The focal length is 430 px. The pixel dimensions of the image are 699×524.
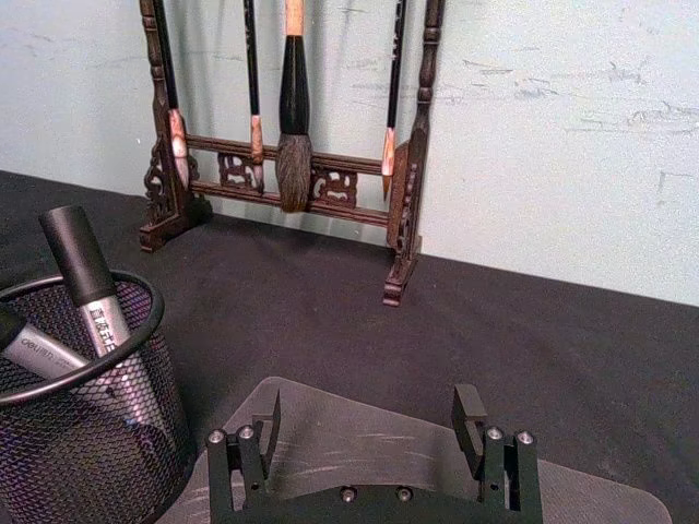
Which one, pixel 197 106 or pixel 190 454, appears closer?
pixel 190 454

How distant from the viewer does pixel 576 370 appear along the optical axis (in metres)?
0.29

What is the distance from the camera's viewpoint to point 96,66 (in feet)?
1.62

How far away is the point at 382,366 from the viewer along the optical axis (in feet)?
0.97

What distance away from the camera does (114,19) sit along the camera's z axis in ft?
1.50

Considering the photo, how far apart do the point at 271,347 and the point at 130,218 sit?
293 millimetres

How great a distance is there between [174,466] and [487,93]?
13.56 inches

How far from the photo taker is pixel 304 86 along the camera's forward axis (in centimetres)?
33.5

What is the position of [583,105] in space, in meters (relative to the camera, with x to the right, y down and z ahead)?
(0.184, -0.122, 0.332)

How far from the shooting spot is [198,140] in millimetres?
409

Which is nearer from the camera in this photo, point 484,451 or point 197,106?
point 484,451

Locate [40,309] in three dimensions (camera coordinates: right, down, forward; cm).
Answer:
(-14.9, 2.3, 20.8)

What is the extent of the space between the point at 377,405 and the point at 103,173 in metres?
0.50

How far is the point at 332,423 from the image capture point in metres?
0.25

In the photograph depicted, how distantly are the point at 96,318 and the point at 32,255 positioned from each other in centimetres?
29.1

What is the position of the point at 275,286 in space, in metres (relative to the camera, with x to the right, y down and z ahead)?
(-0.062, 0.021, 0.379)

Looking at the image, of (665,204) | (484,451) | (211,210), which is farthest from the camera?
(211,210)

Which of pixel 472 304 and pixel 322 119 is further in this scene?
pixel 322 119

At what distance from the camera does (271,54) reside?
0.41m

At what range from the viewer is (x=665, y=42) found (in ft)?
0.97

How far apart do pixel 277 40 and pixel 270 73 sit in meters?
0.03

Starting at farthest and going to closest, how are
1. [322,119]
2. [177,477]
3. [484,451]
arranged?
[322,119]
[177,477]
[484,451]

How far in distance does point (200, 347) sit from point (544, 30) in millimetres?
346
